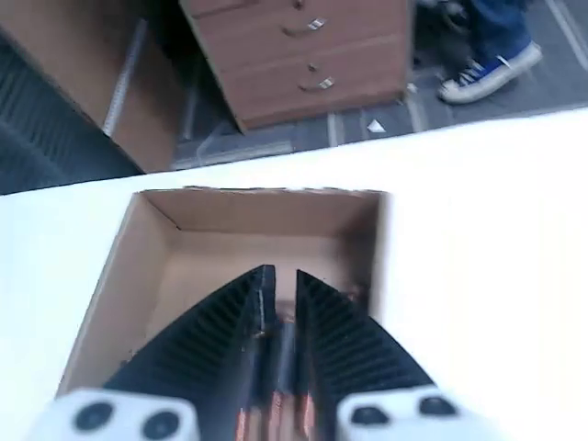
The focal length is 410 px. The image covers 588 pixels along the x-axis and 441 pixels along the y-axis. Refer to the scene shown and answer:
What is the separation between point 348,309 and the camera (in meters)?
0.113

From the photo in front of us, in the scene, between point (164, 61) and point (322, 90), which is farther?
point (164, 61)

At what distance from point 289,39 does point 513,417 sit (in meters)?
1.029

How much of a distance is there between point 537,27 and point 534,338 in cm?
141.8

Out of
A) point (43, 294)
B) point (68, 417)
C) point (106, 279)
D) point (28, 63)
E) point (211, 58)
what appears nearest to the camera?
point (68, 417)

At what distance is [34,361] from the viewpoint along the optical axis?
27.2 centimetres

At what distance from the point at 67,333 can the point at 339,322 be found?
242 mm

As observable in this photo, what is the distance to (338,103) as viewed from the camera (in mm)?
1250

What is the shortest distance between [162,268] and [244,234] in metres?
0.060

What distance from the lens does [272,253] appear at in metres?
0.268

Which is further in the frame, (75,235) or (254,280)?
(75,235)

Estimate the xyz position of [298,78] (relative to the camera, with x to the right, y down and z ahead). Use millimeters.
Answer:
(-12, -400, 1167)

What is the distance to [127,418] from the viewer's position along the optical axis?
0.236ft

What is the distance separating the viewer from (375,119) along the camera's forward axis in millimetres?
1271

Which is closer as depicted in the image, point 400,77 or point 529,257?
point 529,257

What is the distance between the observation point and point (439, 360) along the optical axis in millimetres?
219

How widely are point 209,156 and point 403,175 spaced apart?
1184mm

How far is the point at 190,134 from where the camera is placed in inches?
57.09

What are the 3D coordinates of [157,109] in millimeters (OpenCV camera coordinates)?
(-480, -368, 1377)

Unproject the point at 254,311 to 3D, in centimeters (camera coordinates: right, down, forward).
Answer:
(-1.3, 2.5, 11.5)

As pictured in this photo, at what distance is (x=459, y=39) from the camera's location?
133.4 centimetres

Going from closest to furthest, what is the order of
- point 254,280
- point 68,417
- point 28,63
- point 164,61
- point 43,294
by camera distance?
point 68,417 < point 254,280 < point 43,294 < point 28,63 < point 164,61

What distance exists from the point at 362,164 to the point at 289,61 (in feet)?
3.012
